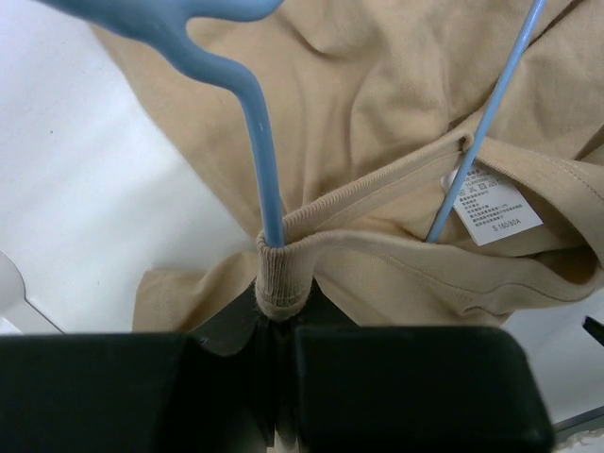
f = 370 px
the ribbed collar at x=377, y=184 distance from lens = 14 cm
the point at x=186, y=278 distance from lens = 21 cm
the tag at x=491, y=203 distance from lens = 15 cm
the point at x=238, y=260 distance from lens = 20 cm
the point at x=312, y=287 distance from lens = 11 cm
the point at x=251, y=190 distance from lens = 19 cm
